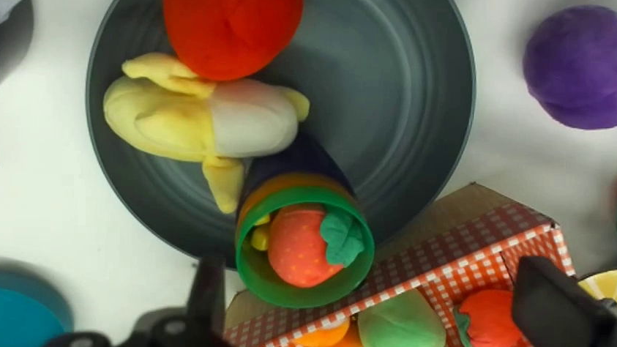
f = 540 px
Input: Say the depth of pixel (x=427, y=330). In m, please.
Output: Around 0.429 metres.
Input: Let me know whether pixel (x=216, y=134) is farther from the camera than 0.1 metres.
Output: Yep
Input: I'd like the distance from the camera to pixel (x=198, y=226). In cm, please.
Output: Approximately 39.4 centimetres.
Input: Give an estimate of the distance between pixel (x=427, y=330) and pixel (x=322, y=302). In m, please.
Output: Close to 0.147 metres.
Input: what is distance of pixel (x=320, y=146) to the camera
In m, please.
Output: Depth: 0.372 metres.
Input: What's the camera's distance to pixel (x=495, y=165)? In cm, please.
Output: That's 42.3 centimetres.
